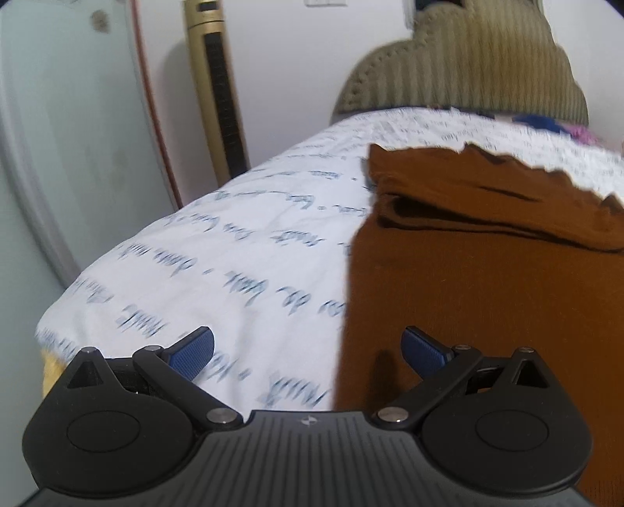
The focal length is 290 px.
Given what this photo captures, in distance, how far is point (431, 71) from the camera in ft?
3.40

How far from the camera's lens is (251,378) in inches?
6.17

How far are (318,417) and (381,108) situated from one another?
4.237ft

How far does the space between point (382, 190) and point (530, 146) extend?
50.9 centimetres

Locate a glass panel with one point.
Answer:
[59,137]

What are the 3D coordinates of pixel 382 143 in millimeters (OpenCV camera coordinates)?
(127, -194, 460)

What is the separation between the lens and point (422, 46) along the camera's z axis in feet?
3.18

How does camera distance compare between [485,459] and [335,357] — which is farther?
[335,357]

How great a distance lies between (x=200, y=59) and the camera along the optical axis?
28.49 inches

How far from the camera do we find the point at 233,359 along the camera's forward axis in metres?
0.17

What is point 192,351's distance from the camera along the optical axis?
115 mm

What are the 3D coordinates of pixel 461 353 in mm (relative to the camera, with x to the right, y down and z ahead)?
(54, 34, 89)

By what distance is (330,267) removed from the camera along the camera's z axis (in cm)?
23.2

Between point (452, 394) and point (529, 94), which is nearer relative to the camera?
point (452, 394)

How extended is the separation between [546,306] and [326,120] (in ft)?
3.83

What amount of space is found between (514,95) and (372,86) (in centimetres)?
89.2

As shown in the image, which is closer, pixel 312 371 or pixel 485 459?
pixel 485 459

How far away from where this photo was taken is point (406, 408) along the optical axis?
6.2 cm
